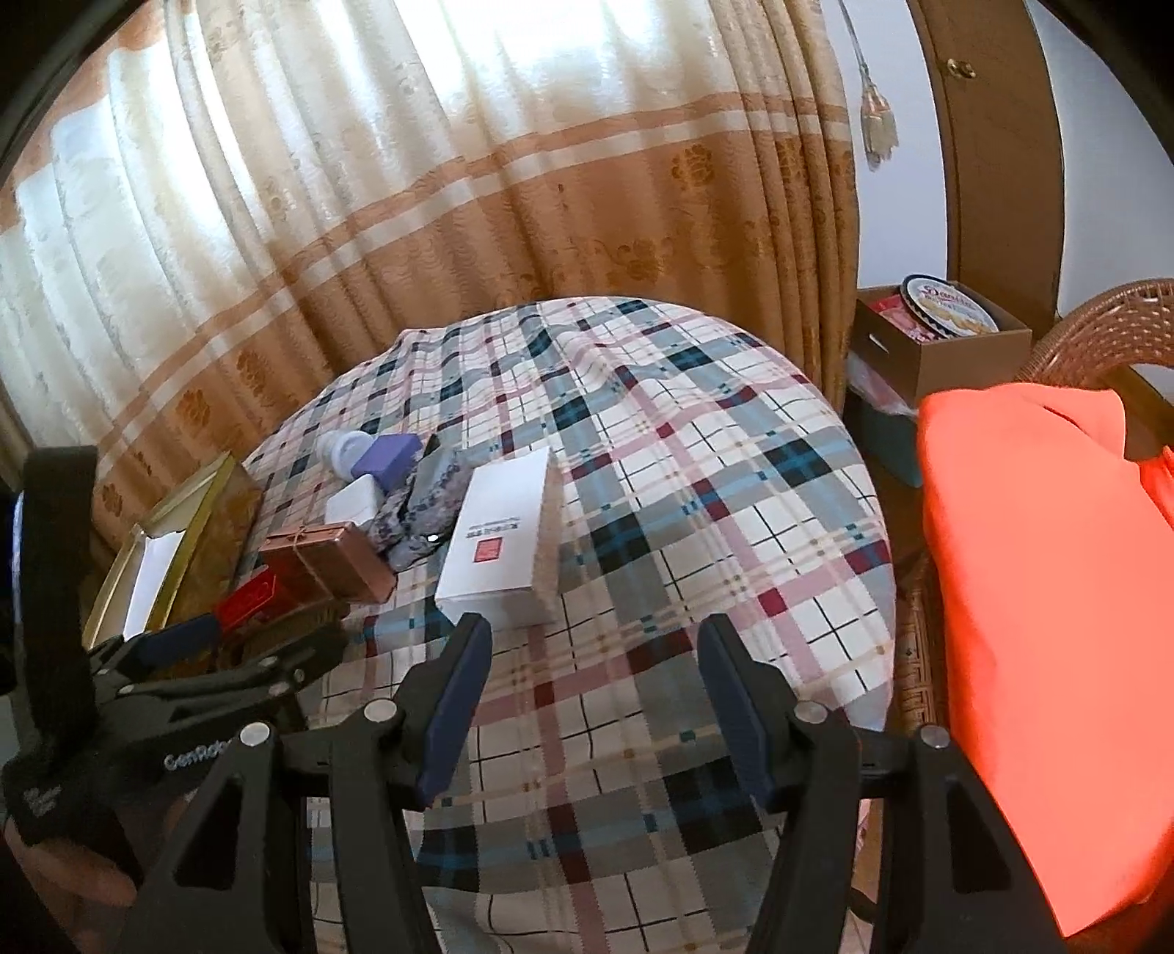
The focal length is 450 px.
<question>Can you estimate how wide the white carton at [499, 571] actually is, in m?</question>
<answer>I'd estimate 0.044 m.</answer>
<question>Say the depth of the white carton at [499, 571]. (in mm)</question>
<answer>Depth: 159 mm.</answer>
